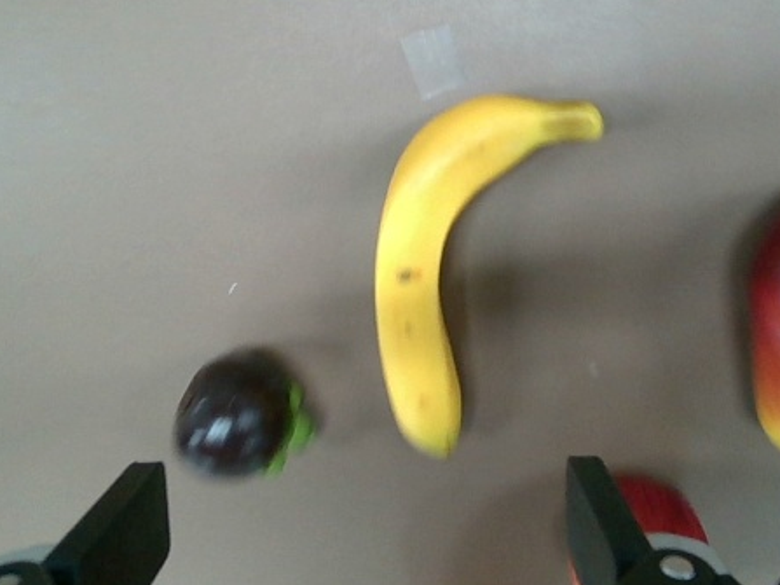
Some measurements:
line length the banana at (x=426, y=266) to the dark mangosteen at (x=239, y=412) = 120 millimetres
width (the dark mangosteen) = 67 millimetres
camera range to the banana = 308 millimetres
